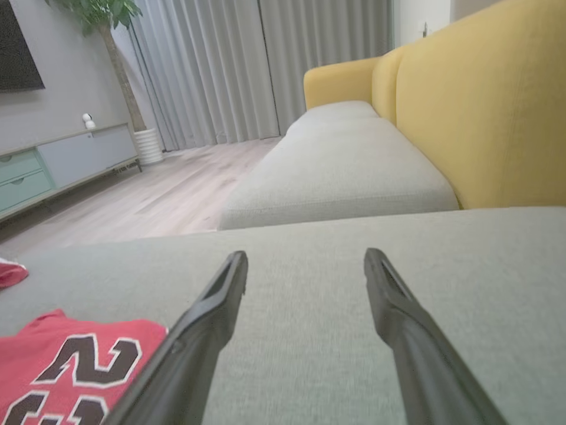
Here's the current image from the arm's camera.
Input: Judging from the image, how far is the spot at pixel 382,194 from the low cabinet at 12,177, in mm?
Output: 2401 mm.
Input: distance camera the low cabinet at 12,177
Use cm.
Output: 196.5 cm.
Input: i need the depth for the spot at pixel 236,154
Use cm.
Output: 324.4 cm.
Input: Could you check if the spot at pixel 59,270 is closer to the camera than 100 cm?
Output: Yes.
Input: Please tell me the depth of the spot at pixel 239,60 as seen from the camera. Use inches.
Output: 143.9 in.
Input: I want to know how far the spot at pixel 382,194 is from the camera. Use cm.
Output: 61.2 cm.
